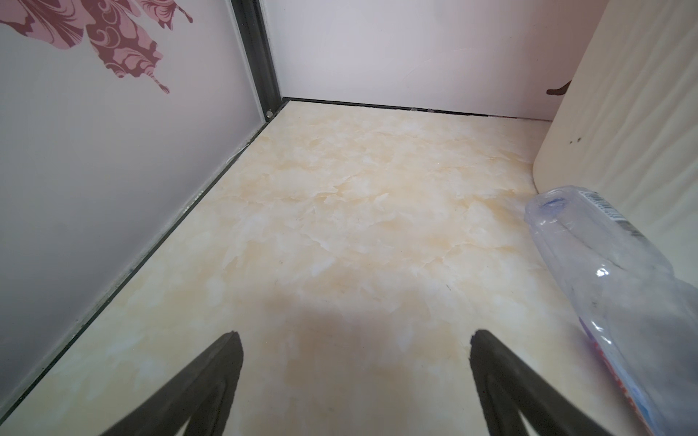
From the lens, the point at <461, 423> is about 0.140 m away.
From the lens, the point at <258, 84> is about 0.426 m away.
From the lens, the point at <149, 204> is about 0.281 m away.
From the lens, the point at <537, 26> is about 0.323 m away.
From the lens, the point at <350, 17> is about 0.368 m away.
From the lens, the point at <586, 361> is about 0.158 m away.
